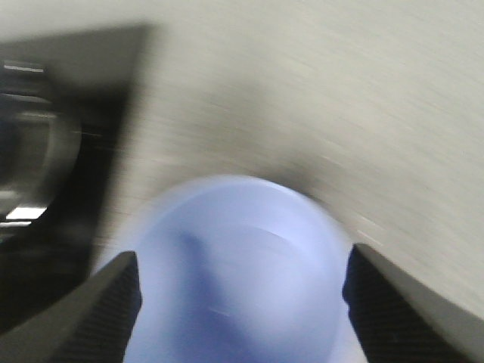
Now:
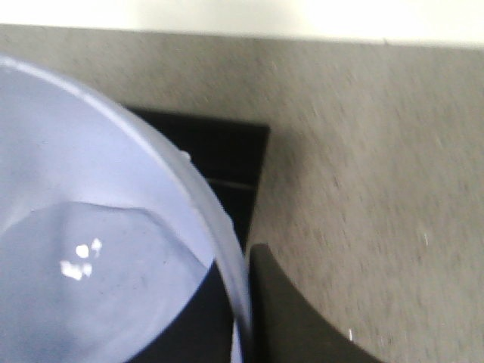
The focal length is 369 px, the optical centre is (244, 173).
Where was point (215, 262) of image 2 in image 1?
on the gripper
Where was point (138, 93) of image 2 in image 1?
out of view
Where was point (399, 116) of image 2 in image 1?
out of view
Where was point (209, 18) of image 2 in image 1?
out of view
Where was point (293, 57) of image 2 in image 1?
out of view
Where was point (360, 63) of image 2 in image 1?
out of view
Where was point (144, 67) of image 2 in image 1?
out of view
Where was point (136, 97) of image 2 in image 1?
out of view
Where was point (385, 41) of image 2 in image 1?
out of view
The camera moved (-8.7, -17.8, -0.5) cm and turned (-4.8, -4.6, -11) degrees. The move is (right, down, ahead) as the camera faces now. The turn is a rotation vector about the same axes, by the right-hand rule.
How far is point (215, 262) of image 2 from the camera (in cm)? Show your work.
In image 1: it moves with the camera, so can't triangulate
Depth ≈ 10.1 cm
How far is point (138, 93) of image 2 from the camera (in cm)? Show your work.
In image 1: out of view, so can't triangulate
Depth ≈ 44.7 cm
